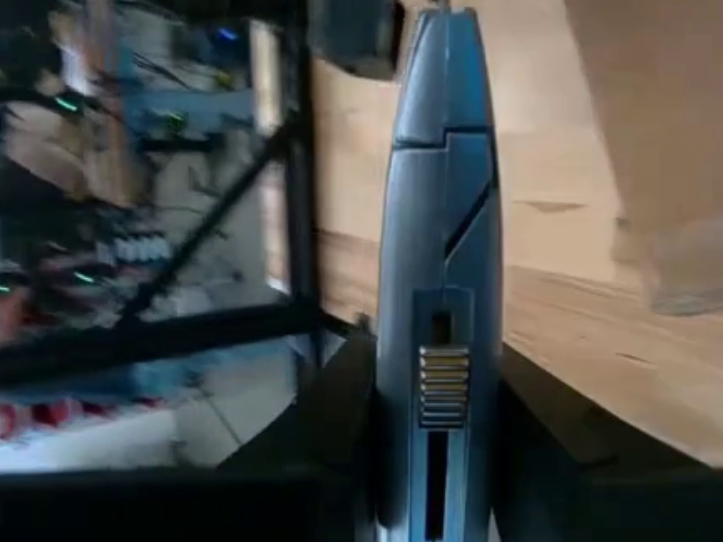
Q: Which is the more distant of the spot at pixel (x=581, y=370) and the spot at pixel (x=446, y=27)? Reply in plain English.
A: In this photo, of the spot at pixel (x=581, y=370) and the spot at pixel (x=446, y=27), the more distant one is the spot at pixel (x=581, y=370).
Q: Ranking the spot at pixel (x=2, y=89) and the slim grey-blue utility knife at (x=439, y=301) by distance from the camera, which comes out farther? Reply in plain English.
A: Of the two, the spot at pixel (x=2, y=89) and the slim grey-blue utility knife at (x=439, y=301), the farther is the spot at pixel (x=2, y=89).
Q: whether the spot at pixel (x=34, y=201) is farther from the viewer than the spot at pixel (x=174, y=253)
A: Yes
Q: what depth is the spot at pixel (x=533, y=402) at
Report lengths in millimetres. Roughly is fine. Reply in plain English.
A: The range from the camera to the spot at pixel (x=533, y=402) is 74 mm.
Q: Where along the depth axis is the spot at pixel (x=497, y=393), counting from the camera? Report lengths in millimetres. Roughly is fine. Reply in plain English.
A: The distance between the camera and the spot at pixel (x=497, y=393) comes out to 80 mm.
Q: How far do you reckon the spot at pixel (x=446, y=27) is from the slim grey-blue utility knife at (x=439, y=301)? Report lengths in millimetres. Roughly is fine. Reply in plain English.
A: A string stretched from the spot at pixel (x=446, y=27) to the slim grey-blue utility knife at (x=439, y=301) would measure 39 mm.
